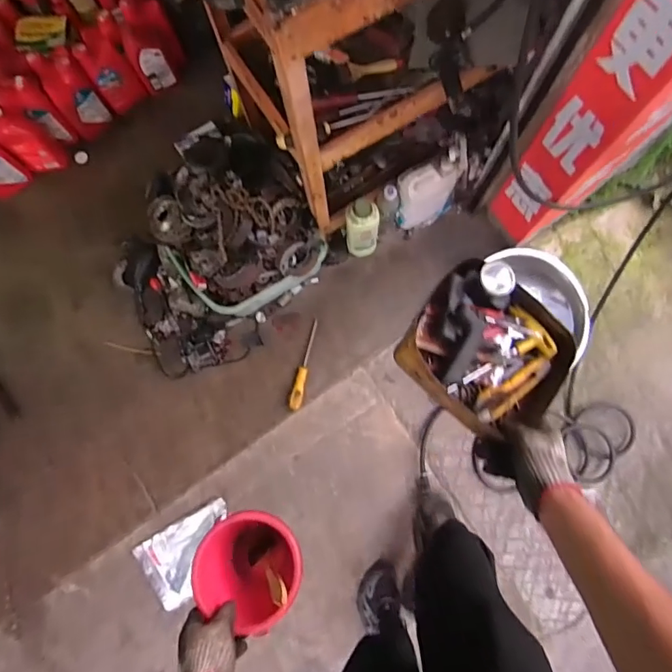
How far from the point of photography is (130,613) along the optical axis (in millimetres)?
1259

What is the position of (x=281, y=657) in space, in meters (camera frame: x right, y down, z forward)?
(-0.141, 0.849, 1.263)

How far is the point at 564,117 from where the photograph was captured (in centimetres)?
88.2

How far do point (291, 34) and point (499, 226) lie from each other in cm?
92.0

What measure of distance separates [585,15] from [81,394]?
58.93 inches

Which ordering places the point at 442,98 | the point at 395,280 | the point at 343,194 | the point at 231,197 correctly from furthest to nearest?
1. the point at 395,280
2. the point at 343,194
3. the point at 231,197
4. the point at 442,98

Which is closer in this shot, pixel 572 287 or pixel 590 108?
pixel 590 108

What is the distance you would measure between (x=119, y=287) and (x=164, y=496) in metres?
0.61

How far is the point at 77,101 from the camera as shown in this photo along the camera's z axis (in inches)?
52.90

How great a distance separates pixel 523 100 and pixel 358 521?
1108 millimetres

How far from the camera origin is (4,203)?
56.63 inches

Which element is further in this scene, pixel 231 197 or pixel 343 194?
pixel 343 194

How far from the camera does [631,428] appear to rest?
140.7 centimetres

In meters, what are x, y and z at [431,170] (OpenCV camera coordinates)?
(0.238, -0.412, 1.118)

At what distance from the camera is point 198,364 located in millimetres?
1298

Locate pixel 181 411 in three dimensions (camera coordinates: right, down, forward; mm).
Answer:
(-423, 207, 1301)

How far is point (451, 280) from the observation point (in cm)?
64.1

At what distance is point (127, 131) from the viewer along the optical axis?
1.49 meters

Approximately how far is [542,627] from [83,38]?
2227 millimetres

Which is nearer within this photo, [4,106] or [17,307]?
[4,106]

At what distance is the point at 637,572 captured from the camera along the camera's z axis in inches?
16.93

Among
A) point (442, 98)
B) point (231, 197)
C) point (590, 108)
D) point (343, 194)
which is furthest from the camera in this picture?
point (343, 194)

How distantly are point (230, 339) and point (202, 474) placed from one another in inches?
14.58
